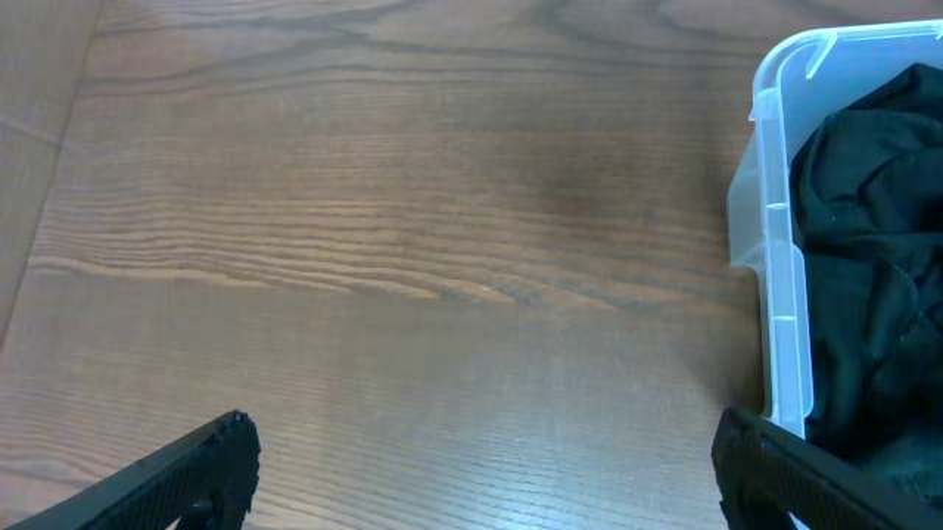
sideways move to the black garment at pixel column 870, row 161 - 0.211 m to the right
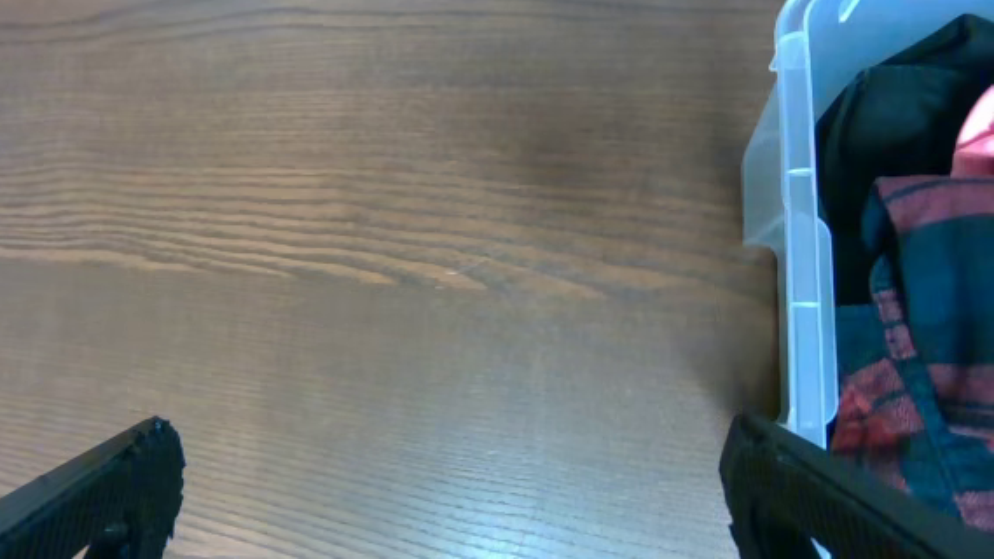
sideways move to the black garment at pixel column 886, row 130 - 0.200 m to the right
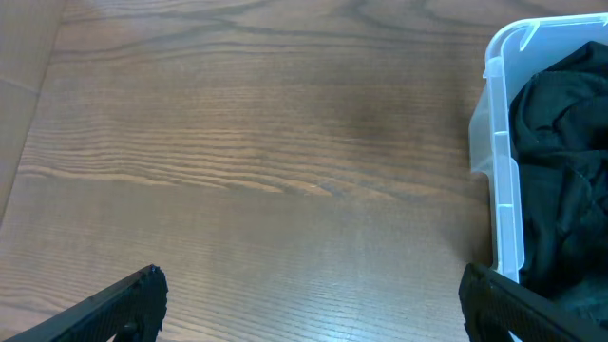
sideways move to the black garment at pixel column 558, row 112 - 0.209 m to the right
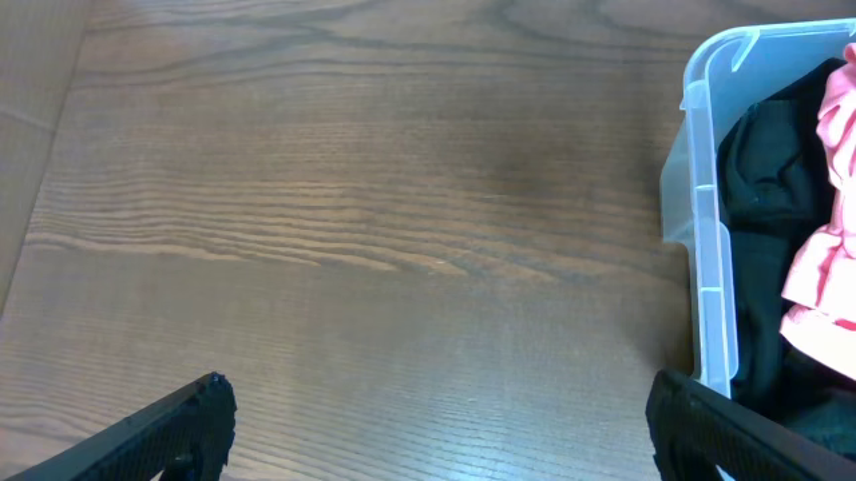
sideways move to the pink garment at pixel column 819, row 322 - 0.206 m to the right
